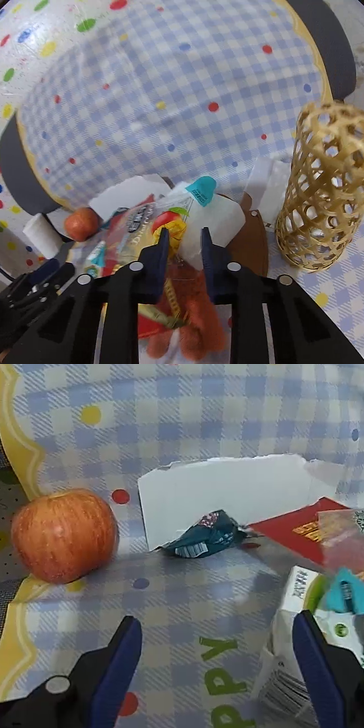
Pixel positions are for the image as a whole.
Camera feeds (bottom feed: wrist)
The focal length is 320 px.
**Would the teal wrapper at (x=206, y=538) go between two walls 0.013 meters apart?**
nope

**Let me know the length of the teal wrapper at (x=206, y=538). Give it in metres. Round it. Leave out the unit.**
0.06

